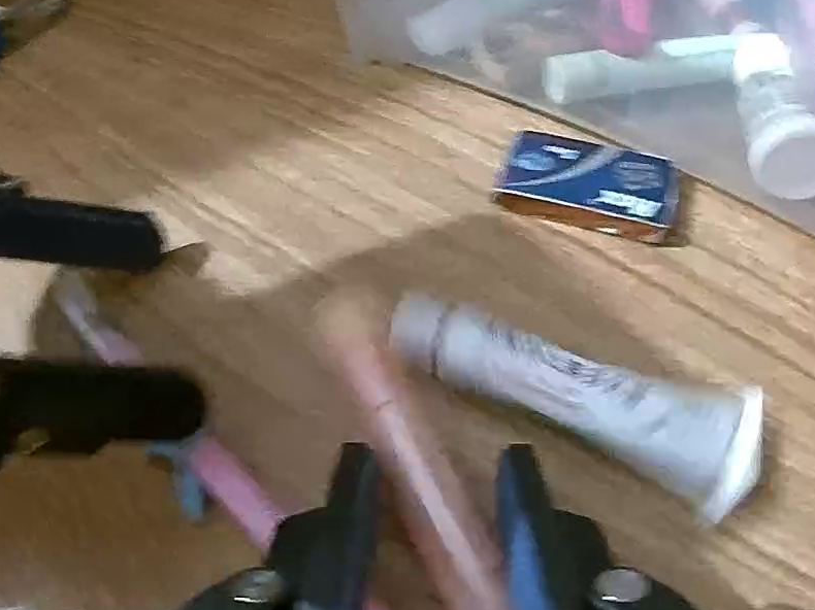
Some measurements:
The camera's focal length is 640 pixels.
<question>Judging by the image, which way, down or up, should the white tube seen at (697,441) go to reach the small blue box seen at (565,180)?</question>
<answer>up</answer>
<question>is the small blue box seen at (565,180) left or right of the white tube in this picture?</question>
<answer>left</answer>
